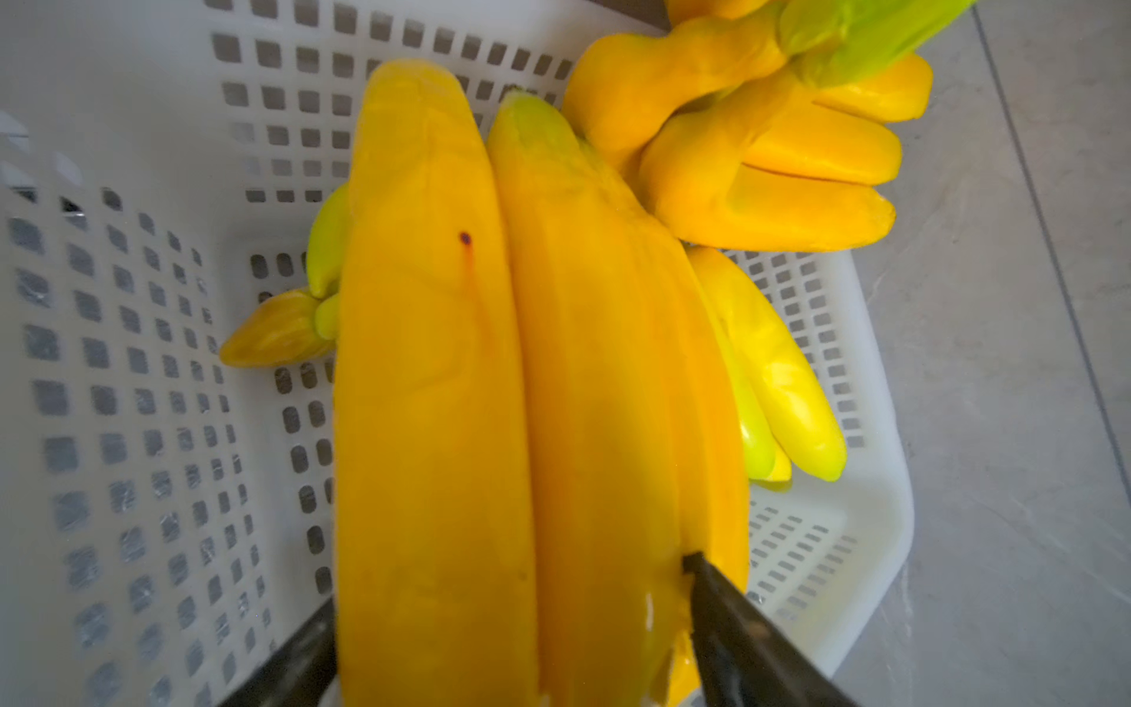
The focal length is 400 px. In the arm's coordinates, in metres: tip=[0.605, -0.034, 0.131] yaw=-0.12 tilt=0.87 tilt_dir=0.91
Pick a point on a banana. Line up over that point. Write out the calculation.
Banana: pixel (469, 558)
Going straight down, the gripper lands at: (547, 579)
Error right in the image ~ -0.027 m
Error up in the image ~ 0.011 m
Image right, in the arm's axes = (cos(yaw), sin(yaw)) = (cos(-0.12), sin(-0.12)) = (0.993, -0.120)
Image up, in the arm's axes = (-sin(yaw), cos(yaw)) = (0.120, 0.993)
Move = error right * image right + error up * image up = -0.027 * (0.993, -0.120) + 0.011 * (0.120, 0.993) = (-0.025, 0.014) m
New position = tip + move = (0.605, -0.034) + (-0.025, 0.014) = (0.580, -0.020) m
Distance to move = sqrt((-0.025)**2 + 0.014**2) = 0.029 m
Lined up already (within 0.02 m)? 0.029 >= 0.02, so no
